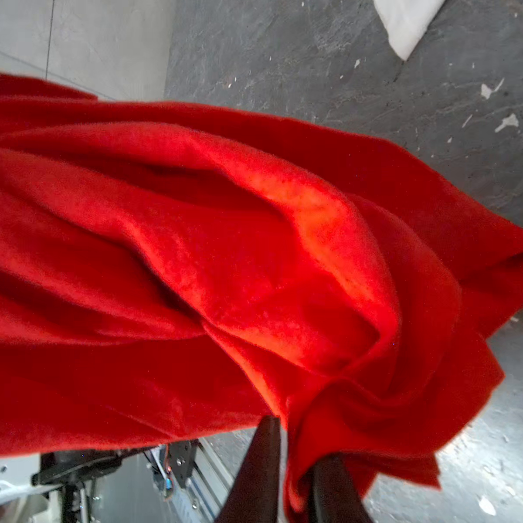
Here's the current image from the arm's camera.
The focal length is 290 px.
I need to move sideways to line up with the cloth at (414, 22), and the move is 8.9 cm to the right.
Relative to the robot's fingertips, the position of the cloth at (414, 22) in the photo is higher.
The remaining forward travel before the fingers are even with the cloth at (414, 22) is 19.5 cm.
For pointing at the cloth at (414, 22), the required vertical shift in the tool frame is up.
